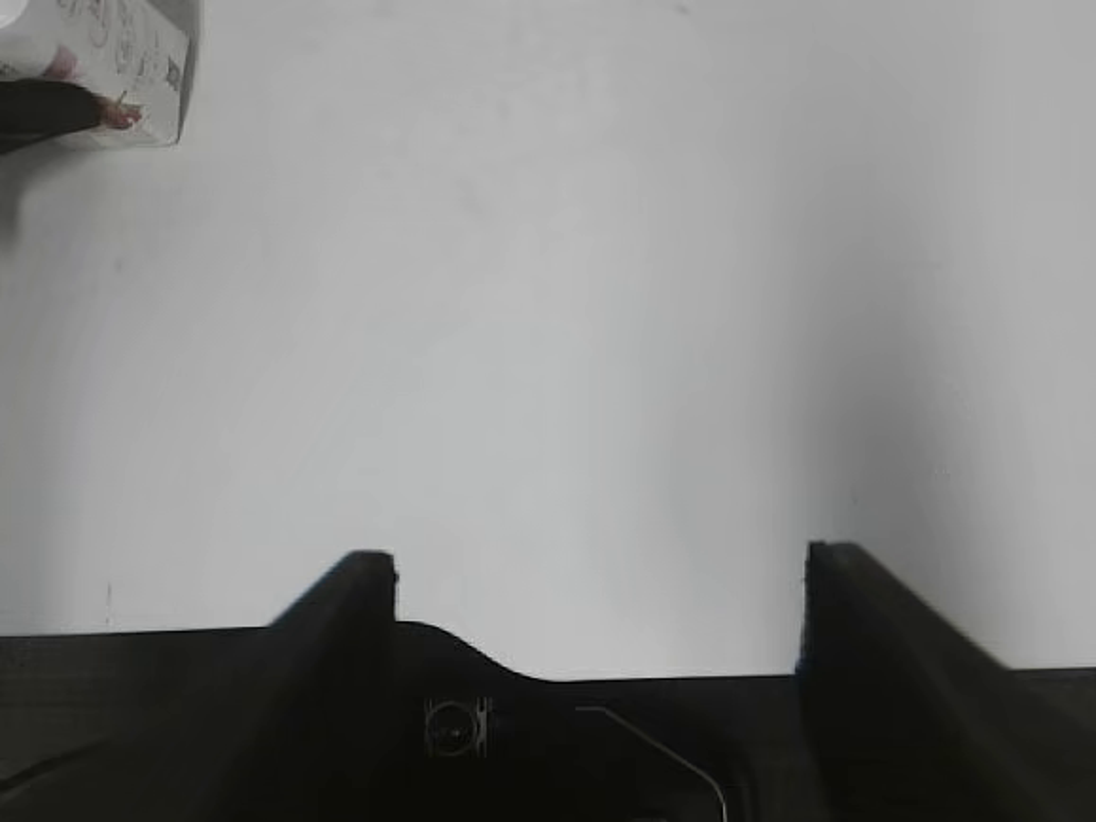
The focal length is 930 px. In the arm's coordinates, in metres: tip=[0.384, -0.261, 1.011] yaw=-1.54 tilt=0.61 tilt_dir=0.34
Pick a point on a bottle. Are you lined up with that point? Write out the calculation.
Bottle: pixel (105, 57)
Where the gripper would land, going straight down: (719, 575)
Error right in the image ≈ -0.225 m
Error up in the image ≈ 0.200 m
Image right, in the arm's axes = (cos(yaw), sin(yaw)) = (cos(-1.54), sin(-1.54)) = (0.031, -1.000)
Image up, in the arm's axes = (-sin(yaw), cos(yaw)) = (1.000, 0.031)
Move = error right · image right + error up · image up = -0.225 · (0.031, -1.000) + 0.200 · (1.000, 0.031) = (0.193, 0.231) m
Target = tip + move = (0.384, -0.261) + (0.193, 0.231) = (0.577, -0.030) m
Distance to move = √(0.193² + 0.231²) = 0.301 m
Lined up (within 0.02 m)? 0.301 ≥ 0.02, so no
